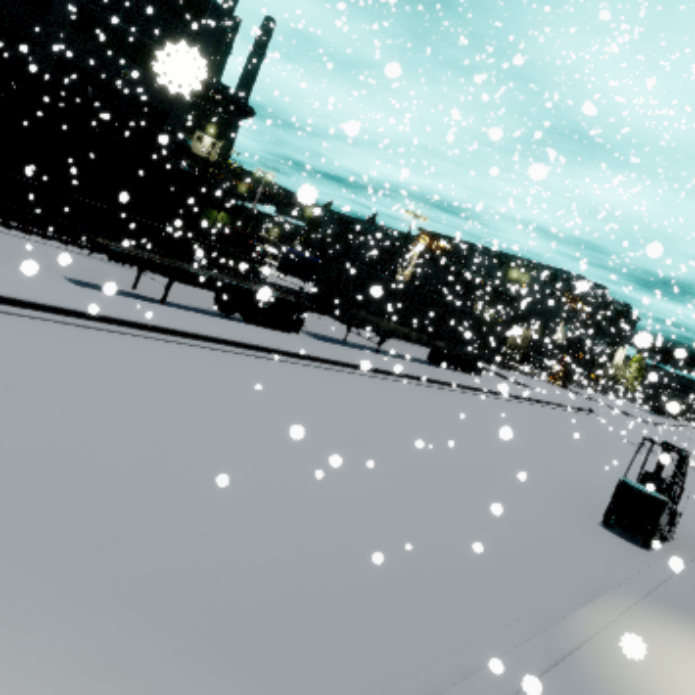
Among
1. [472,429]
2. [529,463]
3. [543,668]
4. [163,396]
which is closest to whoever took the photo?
[543,668]

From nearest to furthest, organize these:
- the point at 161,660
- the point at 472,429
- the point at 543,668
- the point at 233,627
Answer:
the point at 161,660
the point at 233,627
the point at 543,668
the point at 472,429

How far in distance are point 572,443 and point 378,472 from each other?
17376 millimetres

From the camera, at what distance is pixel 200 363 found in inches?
594

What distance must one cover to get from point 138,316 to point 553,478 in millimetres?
12170

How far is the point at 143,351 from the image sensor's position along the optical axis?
14.1 metres

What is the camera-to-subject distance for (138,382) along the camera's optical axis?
11.7 metres

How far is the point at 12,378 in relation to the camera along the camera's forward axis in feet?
30.9

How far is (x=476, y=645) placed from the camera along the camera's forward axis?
726 centimetres

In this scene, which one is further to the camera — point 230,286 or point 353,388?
point 230,286

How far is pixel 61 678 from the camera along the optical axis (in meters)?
4.59

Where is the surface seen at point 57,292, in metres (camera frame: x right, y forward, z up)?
(-7.16, 15.13, 1.40)

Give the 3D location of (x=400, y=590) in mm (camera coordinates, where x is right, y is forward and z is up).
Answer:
(612, 7972, -2835)

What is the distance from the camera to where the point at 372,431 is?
15259 millimetres

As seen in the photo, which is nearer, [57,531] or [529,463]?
[57,531]

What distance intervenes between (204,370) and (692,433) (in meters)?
76.7

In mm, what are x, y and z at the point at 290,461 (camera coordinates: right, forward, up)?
(-980, 10886, -1844)

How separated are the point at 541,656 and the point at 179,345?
1142cm

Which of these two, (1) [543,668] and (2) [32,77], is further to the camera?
(2) [32,77]

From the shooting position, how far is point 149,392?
11.4 meters

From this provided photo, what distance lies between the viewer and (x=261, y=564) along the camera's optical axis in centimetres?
718

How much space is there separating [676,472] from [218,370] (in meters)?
10.7

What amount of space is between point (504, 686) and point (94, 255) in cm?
2294
